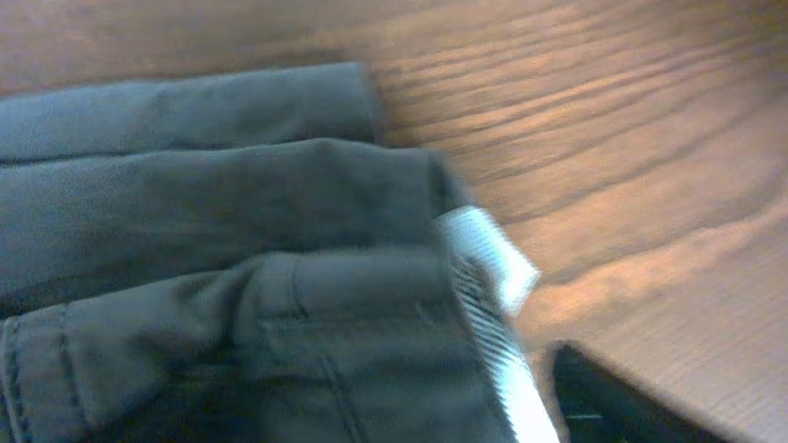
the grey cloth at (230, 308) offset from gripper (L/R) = Left: 38 millimeters
